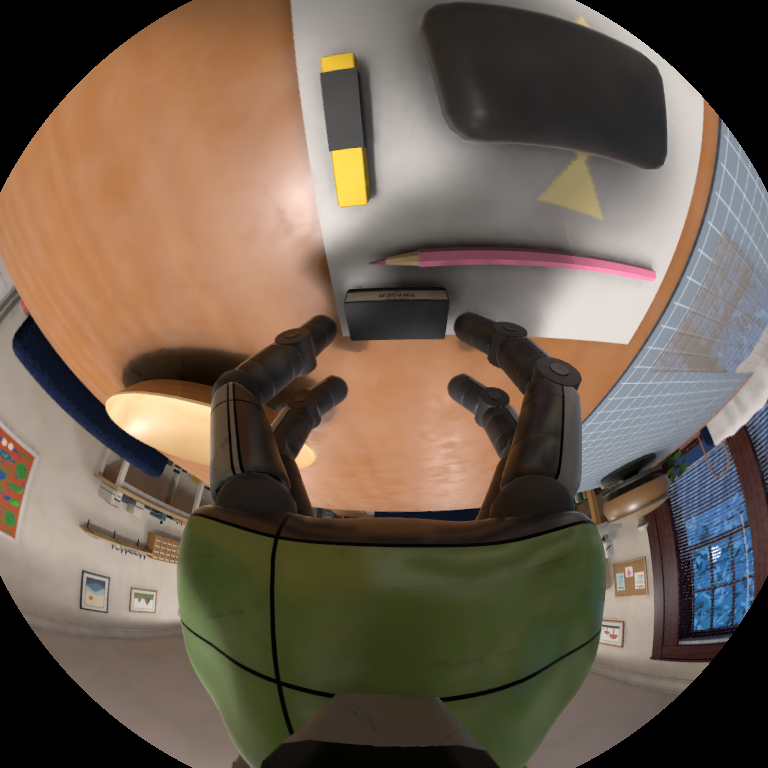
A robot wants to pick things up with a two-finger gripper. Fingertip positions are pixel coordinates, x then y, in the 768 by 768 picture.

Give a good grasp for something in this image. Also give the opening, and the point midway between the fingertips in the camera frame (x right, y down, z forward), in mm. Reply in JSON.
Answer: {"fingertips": [[290, 117], [406, 98]], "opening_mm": 44, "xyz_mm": [-14, -102, 54]}

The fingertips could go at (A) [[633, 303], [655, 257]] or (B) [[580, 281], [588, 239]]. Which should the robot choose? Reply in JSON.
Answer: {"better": "B", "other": "off_balance"}

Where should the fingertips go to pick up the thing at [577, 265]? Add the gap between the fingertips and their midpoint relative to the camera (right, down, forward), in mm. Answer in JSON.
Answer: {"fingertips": [[577, 280], [586, 238]], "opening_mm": 26, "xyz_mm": [104, -65, 97]}

